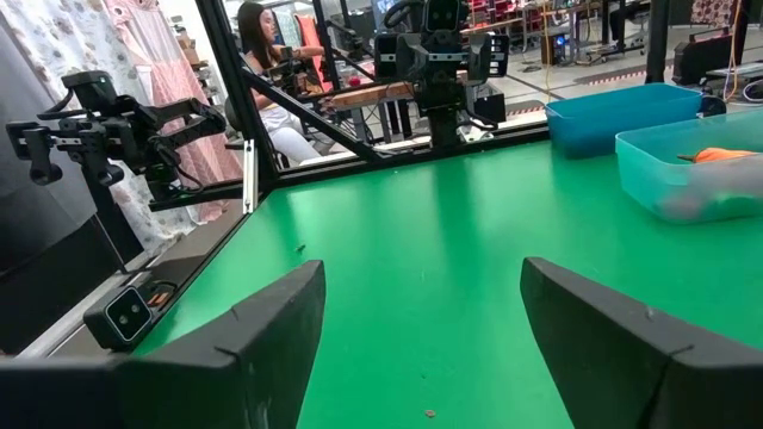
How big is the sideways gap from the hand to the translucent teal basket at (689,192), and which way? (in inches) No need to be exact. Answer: 11 inches right
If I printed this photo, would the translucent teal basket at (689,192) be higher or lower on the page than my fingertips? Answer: higher
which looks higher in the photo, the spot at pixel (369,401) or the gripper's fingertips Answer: the gripper's fingertips
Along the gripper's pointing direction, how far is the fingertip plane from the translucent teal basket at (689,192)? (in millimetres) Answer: 262 millimetres
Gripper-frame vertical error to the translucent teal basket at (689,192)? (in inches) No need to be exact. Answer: 2 inches down
